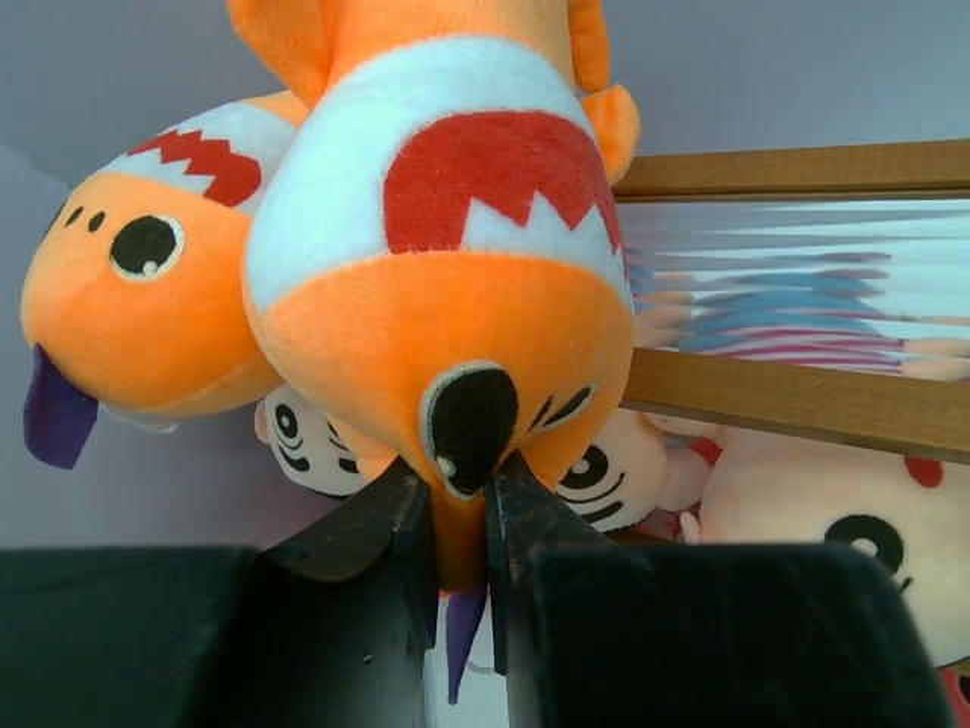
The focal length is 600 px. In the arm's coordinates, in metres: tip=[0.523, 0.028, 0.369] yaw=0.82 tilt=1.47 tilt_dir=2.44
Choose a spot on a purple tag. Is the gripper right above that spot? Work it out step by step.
Purple tag: at (58, 410)
Spot straight below the gripper: (466, 437)
Gap right in the picture: about -0.134 m
Gap up in the picture: about 0.026 m
Picture right, in the arm's axes = (cos(yaw), sin(yaw)) = (cos(0.82), sin(0.82)) = (0.682, 0.731)
Picture up, in the arm's axes = (-sin(yaw), cos(yaw)) = (-0.731, 0.682)
Move = gap right * picture right + gap up * picture up = -0.134 * (0.682, 0.731) + 0.026 * (-0.731, 0.682) = (-0.110, -0.080) m
New position = tip + move = (0.523, 0.028) + (-0.110, -0.080) = (0.413, -0.052) m
Distance to move = sqrt((-0.110)^2 + (-0.080)^2) = 0.136 m
Lined up (within 0.02 m)? 0.136 >= 0.02, so no
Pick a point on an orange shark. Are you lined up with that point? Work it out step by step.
Orange shark: at (435, 287)
Spot straight below the gripper: (466, 437)
Gap right in the picture: about 0.023 m, ignoring height (the point only appears left of the landing spot because of the viewpoint)
Gap up in the picture: about -0.002 m
Picture right, in the arm's axes = (cos(yaw), sin(yaw)) = (cos(0.82), sin(0.82)) = (0.682, 0.731)
Picture up, in the arm's axes = (-sin(yaw), cos(yaw)) = (-0.731, 0.682)
Move = gap right * picture right + gap up * picture up = 0.023 * (0.682, 0.731) + (-0.002) * (-0.731, 0.682) = (0.017, 0.015) m
New position = tip + move = (0.523, 0.028) + (0.017, 0.015) = (0.540, 0.043) m
Distance to move = sqrt(0.017^2 + 0.015^2) = 0.023 m
Lined up (within 0.02 m)? 0.023 >= 0.02, so no
